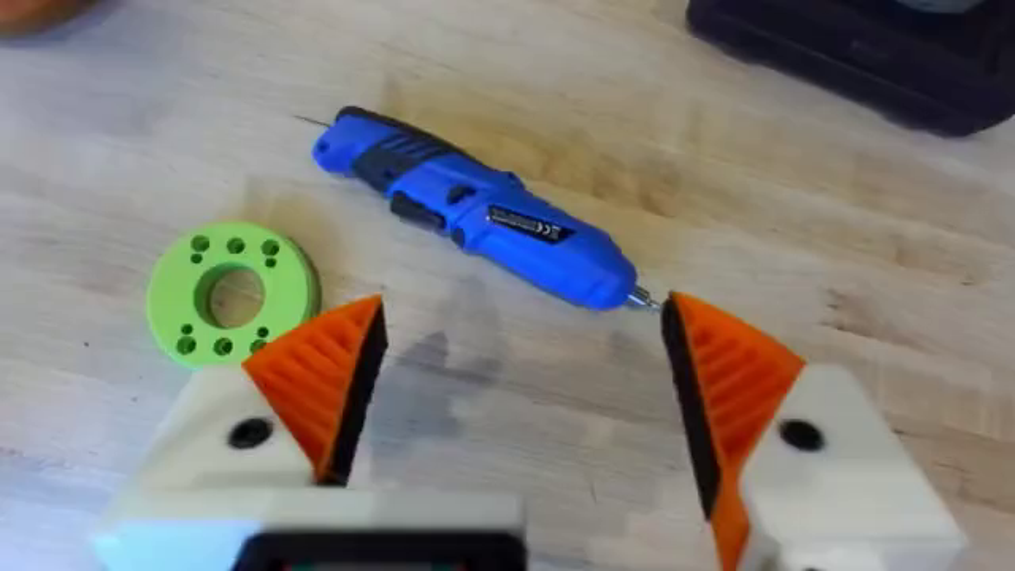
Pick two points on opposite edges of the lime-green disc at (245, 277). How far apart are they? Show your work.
True size ~ 9.0 cm
Edge pixels: (154, 335), (297, 246)
Size in the image = sqrt((297 - 154)**2 + (335 - 246)**2) = 168 px
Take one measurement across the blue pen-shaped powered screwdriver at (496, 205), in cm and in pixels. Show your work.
True size ~ 5.3 cm
Edge pixels: (473, 253), (511, 175)
Size in the image = sqrt((511 - 473)**2 + (253 - 175)**2) = 87 px
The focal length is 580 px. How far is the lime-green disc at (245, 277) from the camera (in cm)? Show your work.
Depth = focal length * true size / size in the image = 580 * 9.0 / 168 = 31.1 cm
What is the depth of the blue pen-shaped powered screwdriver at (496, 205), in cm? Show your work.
Depth = focal length * true size / size in the image = 580 * 5.3 / 87 = 35.3 cm
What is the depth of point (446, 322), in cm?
35.9
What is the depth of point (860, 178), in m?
0.415
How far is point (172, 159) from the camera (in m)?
0.357
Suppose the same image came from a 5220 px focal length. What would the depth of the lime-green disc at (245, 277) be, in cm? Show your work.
Depth = focal length * true size / size in the image = 5220 * 9.0 / 168 = 279.6 cm
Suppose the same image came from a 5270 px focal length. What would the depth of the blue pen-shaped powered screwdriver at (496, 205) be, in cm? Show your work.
Depth = focal length * true size / size in the image = 5270 * 5.3 / 87 = 321.0 cm
